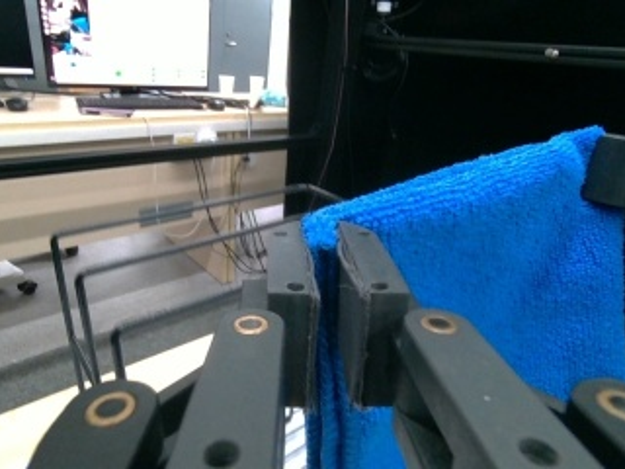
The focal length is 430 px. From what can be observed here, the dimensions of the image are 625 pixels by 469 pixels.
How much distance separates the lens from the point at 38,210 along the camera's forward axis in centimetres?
124.0

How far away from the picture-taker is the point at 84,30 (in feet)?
4.701

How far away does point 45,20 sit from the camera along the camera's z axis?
4.447 ft

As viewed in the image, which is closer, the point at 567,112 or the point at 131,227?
the point at 567,112

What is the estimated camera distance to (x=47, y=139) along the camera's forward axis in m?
1.143

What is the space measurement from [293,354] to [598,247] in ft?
0.485

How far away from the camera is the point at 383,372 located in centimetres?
8.0

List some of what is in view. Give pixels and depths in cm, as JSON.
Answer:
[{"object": "towel", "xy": [493, 264], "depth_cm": 15.2}]

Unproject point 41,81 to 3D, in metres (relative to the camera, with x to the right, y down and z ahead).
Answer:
(-0.966, -0.549, 1.426)

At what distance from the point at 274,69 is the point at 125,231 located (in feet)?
11.768

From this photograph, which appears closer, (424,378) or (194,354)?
(424,378)

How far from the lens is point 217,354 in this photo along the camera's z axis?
6.2cm

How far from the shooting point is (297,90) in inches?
54.82

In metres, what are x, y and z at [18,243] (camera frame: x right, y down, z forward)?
(-0.913, 0.027, 1.233)

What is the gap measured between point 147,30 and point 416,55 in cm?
99.6

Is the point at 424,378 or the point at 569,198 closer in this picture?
the point at 424,378

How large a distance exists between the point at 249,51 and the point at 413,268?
4674mm

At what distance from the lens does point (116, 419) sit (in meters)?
0.053
